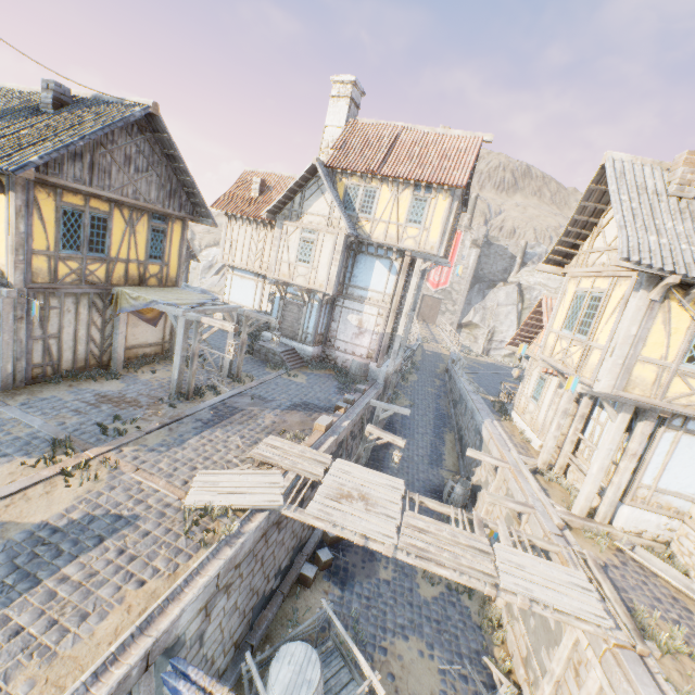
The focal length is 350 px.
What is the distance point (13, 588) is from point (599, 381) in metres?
12.1

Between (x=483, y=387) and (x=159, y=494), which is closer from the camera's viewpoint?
(x=159, y=494)

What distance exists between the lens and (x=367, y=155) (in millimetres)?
17031

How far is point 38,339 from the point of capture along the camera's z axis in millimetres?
10344

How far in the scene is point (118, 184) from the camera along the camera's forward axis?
10953 mm

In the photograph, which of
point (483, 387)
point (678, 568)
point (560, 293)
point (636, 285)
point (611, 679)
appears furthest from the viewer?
point (483, 387)

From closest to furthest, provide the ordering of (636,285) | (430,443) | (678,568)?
(636,285) < (678,568) < (430,443)

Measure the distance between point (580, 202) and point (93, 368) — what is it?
16602 mm

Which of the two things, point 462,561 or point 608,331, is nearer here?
point 462,561

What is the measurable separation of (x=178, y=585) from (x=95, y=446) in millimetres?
4676

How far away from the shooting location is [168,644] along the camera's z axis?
515 cm

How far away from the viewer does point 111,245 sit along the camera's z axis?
1152cm

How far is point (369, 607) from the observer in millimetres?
9633

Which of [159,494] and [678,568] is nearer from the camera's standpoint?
[159,494]

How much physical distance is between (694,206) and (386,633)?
43.6 ft

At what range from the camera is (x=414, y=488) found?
1569 centimetres

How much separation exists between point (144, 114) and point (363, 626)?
53.4ft

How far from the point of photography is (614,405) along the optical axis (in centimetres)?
1111

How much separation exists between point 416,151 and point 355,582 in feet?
59.3

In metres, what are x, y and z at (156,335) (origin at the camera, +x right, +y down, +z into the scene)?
(-7.92, -0.52, 14.45)

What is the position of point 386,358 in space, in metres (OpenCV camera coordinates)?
(2.18, 0.64, 19.61)

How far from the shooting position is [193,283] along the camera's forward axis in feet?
179

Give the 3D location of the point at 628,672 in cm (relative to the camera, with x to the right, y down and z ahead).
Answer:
(477, 553, 591)
